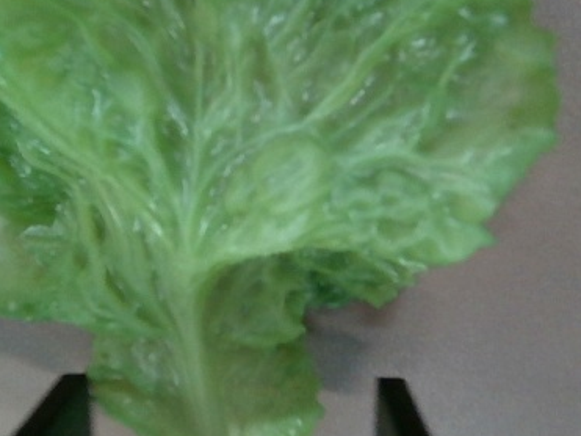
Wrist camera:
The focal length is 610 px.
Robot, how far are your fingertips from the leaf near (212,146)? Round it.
9 centimeters away.
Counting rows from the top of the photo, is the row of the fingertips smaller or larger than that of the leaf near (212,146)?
The row number is larger for the fingertips.
